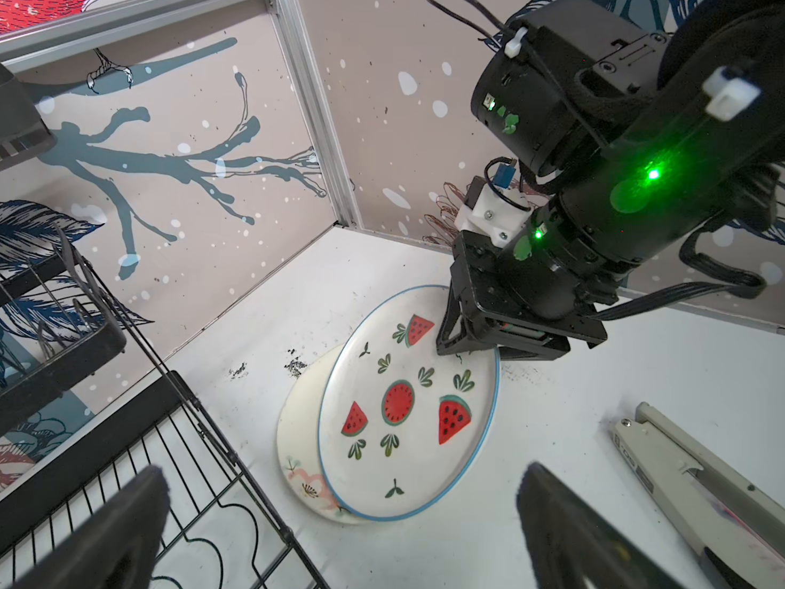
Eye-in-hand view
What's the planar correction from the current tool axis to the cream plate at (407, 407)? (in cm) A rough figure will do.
6 to the right, then 14 down
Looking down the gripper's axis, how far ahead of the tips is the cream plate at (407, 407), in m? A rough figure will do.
0.16
